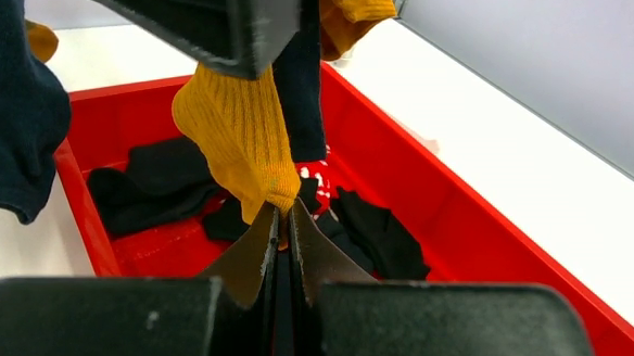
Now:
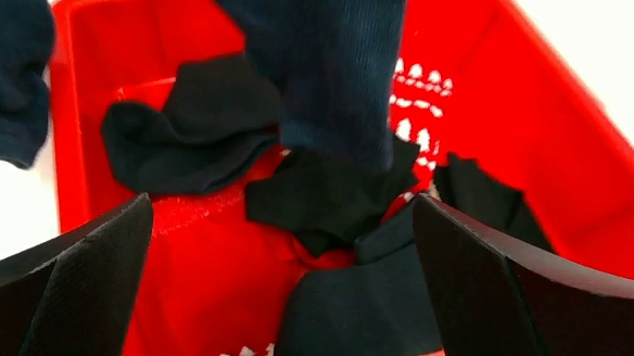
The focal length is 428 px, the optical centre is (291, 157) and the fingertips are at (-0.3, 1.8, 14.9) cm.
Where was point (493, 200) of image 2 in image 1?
[372, 215]
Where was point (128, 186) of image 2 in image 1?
[109, 229]
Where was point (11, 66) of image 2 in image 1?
[41, 143]
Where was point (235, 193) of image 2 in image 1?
[195, 224]
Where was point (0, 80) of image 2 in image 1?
[35, 151]
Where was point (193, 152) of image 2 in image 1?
[155, 202]
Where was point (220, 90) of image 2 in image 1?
[168, 162]
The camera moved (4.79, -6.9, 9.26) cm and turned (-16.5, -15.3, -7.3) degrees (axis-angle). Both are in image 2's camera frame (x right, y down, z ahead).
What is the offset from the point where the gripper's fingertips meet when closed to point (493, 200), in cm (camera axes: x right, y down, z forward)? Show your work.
Same point in image 1: (372, 215)
Lens distortion: small
Without the rotation = (372, 215) rotated by (16.5, 15.3, 7.3) degrees = (499, 109)
Parallax in y = 109 - 200 = -91 px
Pixels from centre = 109 - 157 = -48 px
Depth = (focal length * move down - pixels from centre * move ahead) / parallax = (428 * (-6.9) - (-48) * 9.26) / (-91) = (-2953.2 - (-444.48)) / (-91) = -2508.72 / (-91) = 27.6 cm
Right of the camera = (x - centre x) * depth / focal length = (493 - 291) * 27.6 / 428 = 13.0 cm
Down from the camera = (y - centre y) * depth / focal length = (200 - 157) * 27.6 / 428 = 2.8 cm
Offset = (right, down, depth) - fingertips = (13.0, 2.8, 27.6) - (-0.3, 1.8, 14.9) = (13.3, 1.0, 12.7) cm
Is that point where the fingertips would close? no
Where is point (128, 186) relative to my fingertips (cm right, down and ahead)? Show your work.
Same point in image 1: (109, 229)
Lens distortion: small
Without the rotation = (109, 229) rotated by (16.5, 15.3, 7.3) degrees = (234, 89)
Parallax in x = 234 - 128 = 106 px
Pixels from centre = 234 - 291 = -57 px
Depth = (focal length * move right - pixels from centre * move ahead) / parallax = (428 * 4.79 - (-57) * 9.26) / 106 = (2050.12 - (-527.82)) / 106 = 2577.94 / 106 = 24.3 cm
Right of the camera = (x - centre x) * depth / focal length = (128 - 291) * 24.3 / 428 = -9.3 cm
Down from the camera = (y - centre y) * depth / focal length = (186 - 157) * 24.3 / 428 = 1.6 cm
Offset = (right, down, depth) - fingertips = (-9.3, 1.6, 24.3) - (-0.3, 1.8, 14.9) = (-9.0, -0.2, 9.4) cm
Is that point where the fingertips would close? no
